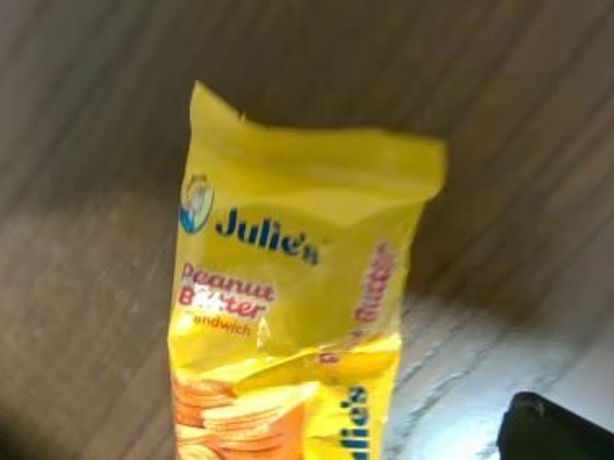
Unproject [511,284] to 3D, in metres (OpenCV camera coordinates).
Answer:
(0.047, 0.013, 0.130)

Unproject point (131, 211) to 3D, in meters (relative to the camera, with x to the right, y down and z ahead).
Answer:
(-0.049, -0.005, 0.144)

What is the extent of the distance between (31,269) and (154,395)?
54mm

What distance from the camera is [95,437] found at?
0.156 meters

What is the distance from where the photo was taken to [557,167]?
125 millimetres

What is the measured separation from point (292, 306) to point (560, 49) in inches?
3.14

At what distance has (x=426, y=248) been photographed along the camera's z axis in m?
0.132

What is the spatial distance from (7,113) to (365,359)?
0.122 meters

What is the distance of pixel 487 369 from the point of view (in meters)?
0.133

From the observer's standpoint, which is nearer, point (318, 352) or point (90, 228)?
point (318, 352)

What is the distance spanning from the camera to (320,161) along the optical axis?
105 millimetres

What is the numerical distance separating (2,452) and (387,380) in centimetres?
13.2

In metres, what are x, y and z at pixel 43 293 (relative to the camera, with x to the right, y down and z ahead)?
(-0.080, 0.019, 0.153)

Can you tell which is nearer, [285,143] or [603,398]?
[285,143]

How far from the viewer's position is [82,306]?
0.495 ft

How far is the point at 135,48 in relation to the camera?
0.138 meters

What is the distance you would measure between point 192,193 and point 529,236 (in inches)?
3.06

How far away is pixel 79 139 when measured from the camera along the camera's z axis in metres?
0.144

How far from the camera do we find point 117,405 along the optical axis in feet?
0.504

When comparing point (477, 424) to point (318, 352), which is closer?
point (318, 352)
